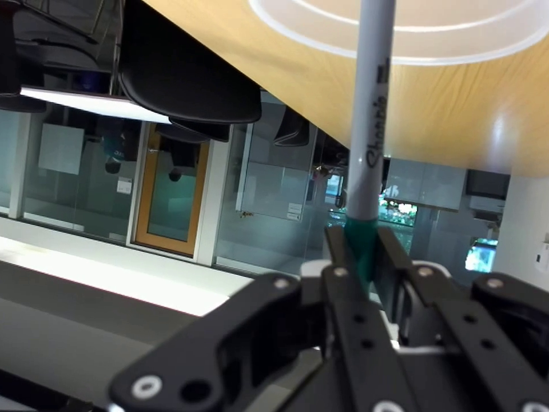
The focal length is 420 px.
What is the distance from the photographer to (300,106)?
1.020 meters

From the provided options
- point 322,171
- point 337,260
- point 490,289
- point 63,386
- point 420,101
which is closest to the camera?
point 490,289

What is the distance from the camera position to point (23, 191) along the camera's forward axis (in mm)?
6185

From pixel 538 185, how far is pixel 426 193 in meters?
2.563

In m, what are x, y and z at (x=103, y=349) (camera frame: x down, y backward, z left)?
(1.046, -3.079, 1.248)

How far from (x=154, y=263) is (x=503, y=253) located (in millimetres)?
3935

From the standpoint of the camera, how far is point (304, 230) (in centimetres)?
549.9

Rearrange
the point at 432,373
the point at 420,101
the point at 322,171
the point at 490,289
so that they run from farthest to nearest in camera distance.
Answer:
the point at 322,171, the point at 420,101, the point at 490,289, the point at 432,373

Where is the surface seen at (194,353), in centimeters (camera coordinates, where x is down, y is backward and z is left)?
(3.3, -9.3, 1.8)

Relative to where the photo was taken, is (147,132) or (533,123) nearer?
(533,123)

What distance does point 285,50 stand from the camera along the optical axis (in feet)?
1.882

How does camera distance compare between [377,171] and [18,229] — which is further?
[18,229]

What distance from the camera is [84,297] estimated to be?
12.065 ft

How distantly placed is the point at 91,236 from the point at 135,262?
1.413 m

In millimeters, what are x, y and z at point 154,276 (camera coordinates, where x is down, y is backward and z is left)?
(839, -4997, 1426)

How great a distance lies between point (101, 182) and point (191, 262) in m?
1.815

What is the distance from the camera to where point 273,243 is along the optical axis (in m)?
5.584

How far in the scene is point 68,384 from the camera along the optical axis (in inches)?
125.78

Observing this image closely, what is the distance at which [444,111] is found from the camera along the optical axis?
0.814 metres

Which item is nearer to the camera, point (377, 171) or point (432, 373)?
point (432, 373)

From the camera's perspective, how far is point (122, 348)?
119.04 inches

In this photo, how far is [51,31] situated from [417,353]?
2278mm

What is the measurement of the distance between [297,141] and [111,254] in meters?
4.393
